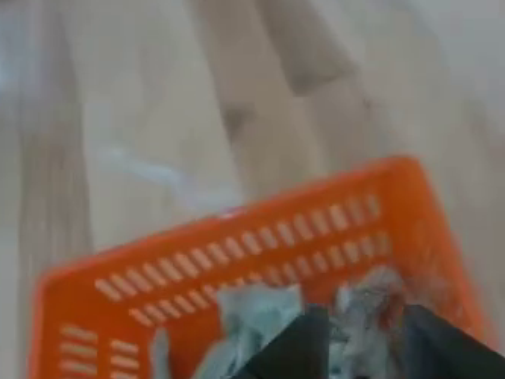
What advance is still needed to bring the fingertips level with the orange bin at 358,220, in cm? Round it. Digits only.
9
